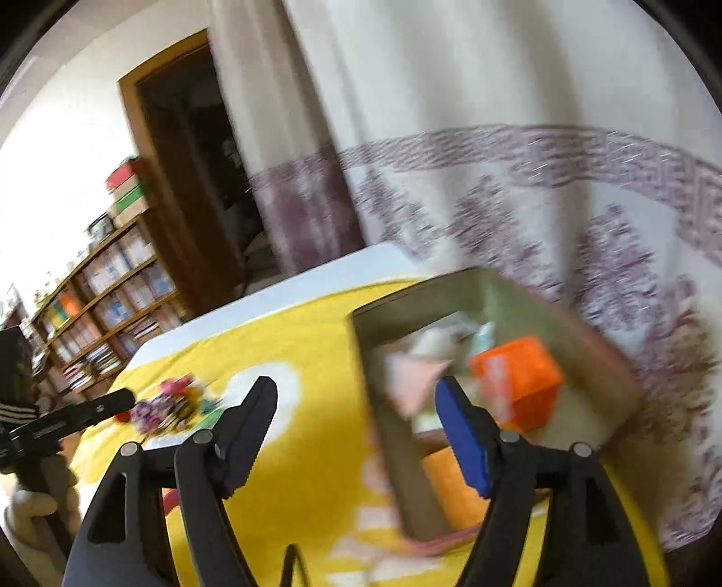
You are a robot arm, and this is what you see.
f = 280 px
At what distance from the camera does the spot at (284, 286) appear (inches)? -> 24.1 inches
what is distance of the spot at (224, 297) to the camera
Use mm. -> 1723 millimetres
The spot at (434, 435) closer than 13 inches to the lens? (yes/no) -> yes
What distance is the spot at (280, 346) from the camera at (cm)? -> 40.3 centimetres
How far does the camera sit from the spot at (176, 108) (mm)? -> 1826 millimetres
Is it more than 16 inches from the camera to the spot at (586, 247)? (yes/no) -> no
